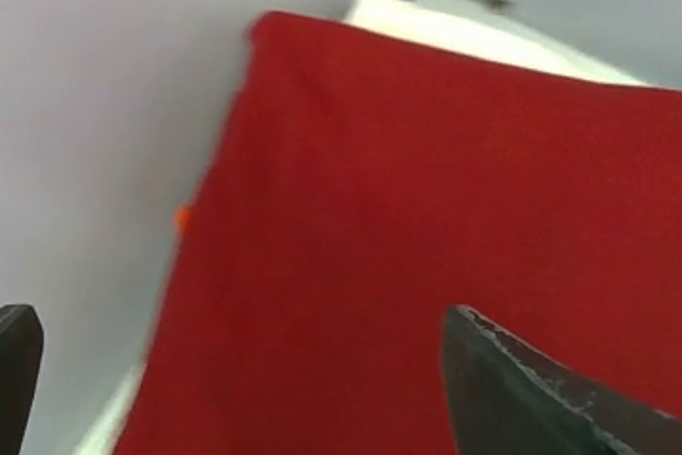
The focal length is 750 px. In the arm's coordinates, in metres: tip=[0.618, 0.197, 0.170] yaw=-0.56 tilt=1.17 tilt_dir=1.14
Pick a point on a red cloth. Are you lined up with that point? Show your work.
Red cloth: pixel (673, 240)
Spot straight below the gripper: (325, 364)
Offset right in the picture ≈ 0.102 m
Offset up in the picture ≈ 0.032 m
Picture right, in the arm's axes = (cos(yaw), sin(yaw)) = (cos(-0.56), sin(-0.56)) = (0.847, -0.531)
Picture up, in the arm's axes = (-sin(yaw), cos(yaw)) = (0.531, 0.847)
Move = offset right * picture right + offset up * picture up = 0.102 * (0.847, -0.531) + 0.032 * (0.531, 0.847) = (0.103, -0.027) m
Target = tip + move = (0.618, 0.197) + (0.103, -0.027) = (0.721, 0.170) m
Length of the move = sqrt(0.103^2 + (-0.027)^2) = 0.106 m
Lined up (within 0.02 m)? 0.106 >= 0.02, so no
